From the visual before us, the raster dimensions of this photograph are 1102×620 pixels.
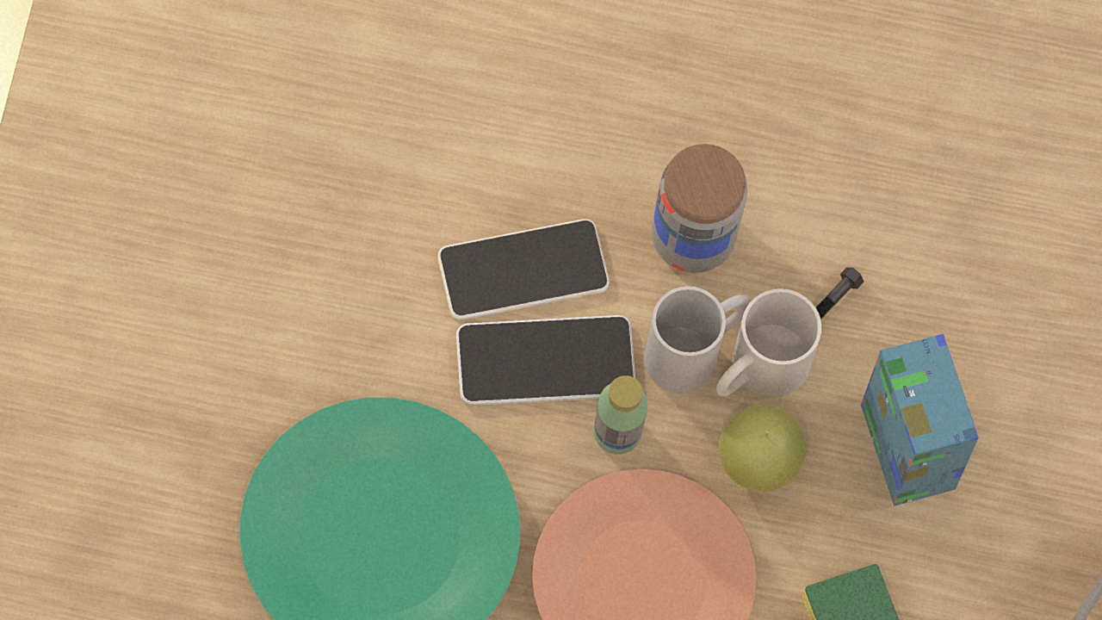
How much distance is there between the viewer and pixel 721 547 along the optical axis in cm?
414.7

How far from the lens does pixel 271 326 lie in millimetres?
4208

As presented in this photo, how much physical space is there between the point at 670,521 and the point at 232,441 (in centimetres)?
40.5

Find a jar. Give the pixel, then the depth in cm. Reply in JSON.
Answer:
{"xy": [699, 208], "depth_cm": 411.9}

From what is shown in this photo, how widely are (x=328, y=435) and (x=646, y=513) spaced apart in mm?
297

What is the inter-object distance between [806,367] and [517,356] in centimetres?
26.5

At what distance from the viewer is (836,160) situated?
4.291m

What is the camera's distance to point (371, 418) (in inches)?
164.03

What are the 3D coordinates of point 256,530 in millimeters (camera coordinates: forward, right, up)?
(4124, -265, -198)

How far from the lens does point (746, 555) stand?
13.581ft

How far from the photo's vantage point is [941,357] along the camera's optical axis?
13.335 feet

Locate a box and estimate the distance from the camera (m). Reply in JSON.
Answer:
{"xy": [919, 419], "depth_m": 4.044}

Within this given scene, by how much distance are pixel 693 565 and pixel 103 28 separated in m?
0.754

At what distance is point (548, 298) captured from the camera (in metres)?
4.222

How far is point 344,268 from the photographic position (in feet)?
13.881

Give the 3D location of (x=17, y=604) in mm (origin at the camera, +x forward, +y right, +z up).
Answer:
(4109, -478, -264)
